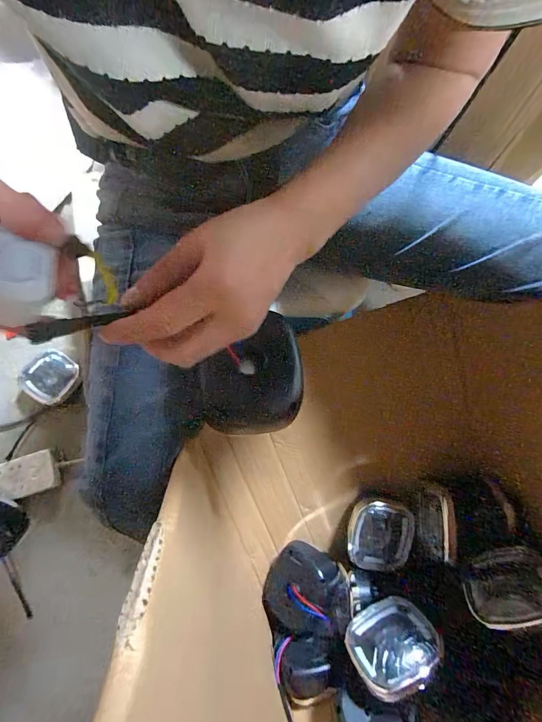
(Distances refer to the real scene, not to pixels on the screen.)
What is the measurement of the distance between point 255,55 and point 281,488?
1.782 ft

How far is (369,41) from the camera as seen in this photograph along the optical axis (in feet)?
0.557

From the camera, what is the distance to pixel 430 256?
37.1 cm

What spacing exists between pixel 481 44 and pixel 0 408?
2.948 feet

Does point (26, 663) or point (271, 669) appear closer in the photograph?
point (271, 669)

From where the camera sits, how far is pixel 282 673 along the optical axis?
510mm

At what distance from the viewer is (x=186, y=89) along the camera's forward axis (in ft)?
0.697

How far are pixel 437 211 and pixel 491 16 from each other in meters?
0.191

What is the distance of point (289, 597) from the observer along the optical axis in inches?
21.75

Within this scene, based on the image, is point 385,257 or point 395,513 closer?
point 385,257

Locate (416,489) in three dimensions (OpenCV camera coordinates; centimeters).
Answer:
(22.7, 20.1, 55.0)

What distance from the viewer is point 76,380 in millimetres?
680

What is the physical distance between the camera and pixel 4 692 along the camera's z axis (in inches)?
22.86

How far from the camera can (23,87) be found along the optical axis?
0.970 m

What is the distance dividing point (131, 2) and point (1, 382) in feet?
2.594

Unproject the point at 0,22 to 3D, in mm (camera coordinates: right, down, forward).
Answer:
(-646, -808, 817)

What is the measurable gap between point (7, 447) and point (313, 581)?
2.061 ft

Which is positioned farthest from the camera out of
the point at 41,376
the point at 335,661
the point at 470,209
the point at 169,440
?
the point at 41,376

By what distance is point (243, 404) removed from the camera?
0.315 meters

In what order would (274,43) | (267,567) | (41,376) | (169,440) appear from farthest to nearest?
(41,376)
(267,567)
(169,440)
(274,43)

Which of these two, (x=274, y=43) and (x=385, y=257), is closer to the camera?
(x=274, y=43)

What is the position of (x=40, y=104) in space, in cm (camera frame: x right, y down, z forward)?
(-67.6, -75.0, 100.5)

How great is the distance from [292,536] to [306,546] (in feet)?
0.090
